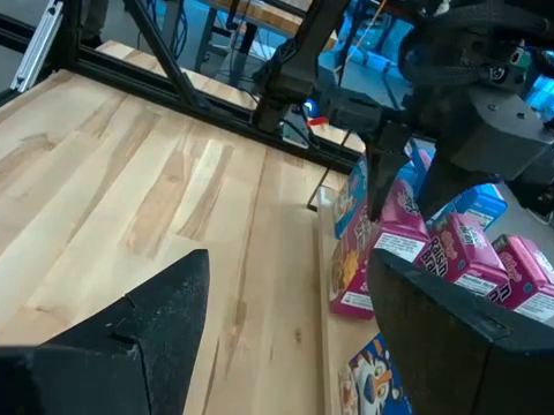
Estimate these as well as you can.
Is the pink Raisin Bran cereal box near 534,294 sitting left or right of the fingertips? right
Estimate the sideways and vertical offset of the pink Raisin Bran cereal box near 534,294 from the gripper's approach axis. 0.231 m to the right, 0.135 m down
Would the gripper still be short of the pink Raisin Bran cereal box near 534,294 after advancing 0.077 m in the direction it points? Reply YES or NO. YES
